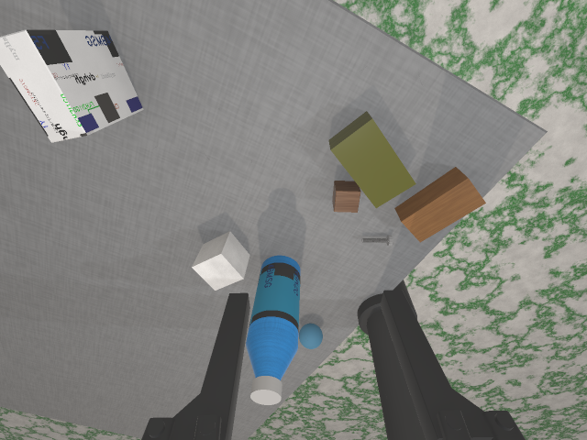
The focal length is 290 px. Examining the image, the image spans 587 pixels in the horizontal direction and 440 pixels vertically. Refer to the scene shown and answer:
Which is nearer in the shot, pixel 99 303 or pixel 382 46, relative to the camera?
pixel 382 46

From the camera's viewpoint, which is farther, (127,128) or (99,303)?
(99,303)

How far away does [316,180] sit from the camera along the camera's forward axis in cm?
34.1

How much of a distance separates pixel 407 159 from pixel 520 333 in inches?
74.85

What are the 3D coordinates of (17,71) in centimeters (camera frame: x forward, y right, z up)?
(20.3, -19.6, 10.6)

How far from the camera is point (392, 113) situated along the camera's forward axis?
0.296 metres

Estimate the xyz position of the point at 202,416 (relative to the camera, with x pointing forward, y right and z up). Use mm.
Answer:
(86, -27, -59)

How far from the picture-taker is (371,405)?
2.172 m

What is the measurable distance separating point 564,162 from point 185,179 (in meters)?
1.386

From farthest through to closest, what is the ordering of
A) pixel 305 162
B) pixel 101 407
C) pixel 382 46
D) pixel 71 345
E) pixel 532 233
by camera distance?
pixel 532 233 > pixel 101 407 > pixel 71 345 > pixel 305 162 > pixel 382 46

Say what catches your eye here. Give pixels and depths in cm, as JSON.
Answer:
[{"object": "bottle", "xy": [273, 327], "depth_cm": 30.8}, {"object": "box", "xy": [69, 80], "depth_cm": 21.8}, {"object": "ball", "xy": [310, 335], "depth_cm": 45.6}, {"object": "cube", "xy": [346, 196], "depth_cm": 32.0}, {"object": "block", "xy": [371, 160], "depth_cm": 29.2}, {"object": "bolt", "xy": [380, 240], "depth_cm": 37.4}]

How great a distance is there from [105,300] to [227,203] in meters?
0.301

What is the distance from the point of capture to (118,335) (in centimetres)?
53.1

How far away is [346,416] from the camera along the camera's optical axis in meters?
2.288

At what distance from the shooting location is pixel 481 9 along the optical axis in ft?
2.779

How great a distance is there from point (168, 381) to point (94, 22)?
643mm

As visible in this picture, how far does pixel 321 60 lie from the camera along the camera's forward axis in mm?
273

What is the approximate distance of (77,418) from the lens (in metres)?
0.738
